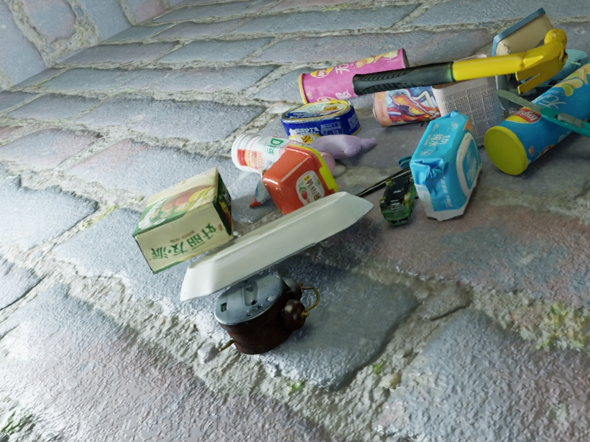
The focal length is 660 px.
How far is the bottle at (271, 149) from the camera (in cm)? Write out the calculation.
Edges: (237, 136), (305, 147)
Real size across the view ≈ 11.2 cm
Size in the image = sqrt((305 - 237)^2 + (147 - 136)^2) = 69 px
Distance = focal length * real size / size in the image = 660 * 11.2 / 69 = 107.1 cm
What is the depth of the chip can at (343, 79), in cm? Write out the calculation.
Edges: (300, 92), (408, 65)
Real size across the view ≈ 21.5 cm
Size in the image = sqrt((408 - 300)^2 + (92 - 65)^2) = 111 px
Distance = focal length * real size / size in the image = 660 * 21.5 / 111 = 127.8 cm
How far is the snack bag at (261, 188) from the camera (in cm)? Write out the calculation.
Edges: (261, 174), (250, 207)
Real size across the view ≈ 5.3 cm
Size in the image = sqrt((261 - 250)^2 + (207 - 174)^2) = 35 px
Distance = focal length * real size / size in the image = 660 * 5.3 / 35 = 99.9 cm
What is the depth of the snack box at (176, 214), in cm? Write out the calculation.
Edges: (135, 241), (231, 197)
Real size across the view ≈ 15.2 cm
Size in the image = sqrt((231 - 135)^2 + (241 - 197)^2) = 106 px
Distance = focal length * real size / size in the image = 660 * 15.2 / 106 = 94.6 cm
